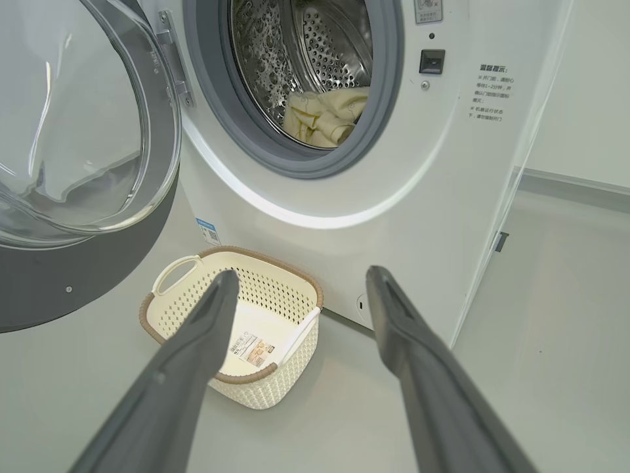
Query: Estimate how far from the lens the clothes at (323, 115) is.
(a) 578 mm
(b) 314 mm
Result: (a) 578 mm
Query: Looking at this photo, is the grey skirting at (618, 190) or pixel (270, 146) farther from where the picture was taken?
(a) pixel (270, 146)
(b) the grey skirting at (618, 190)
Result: (b) the grey skirting at (618, 190)
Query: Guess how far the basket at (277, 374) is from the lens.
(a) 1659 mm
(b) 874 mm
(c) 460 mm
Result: (c) 460 mm
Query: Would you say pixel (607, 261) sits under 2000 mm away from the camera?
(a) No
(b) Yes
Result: (b) Yes
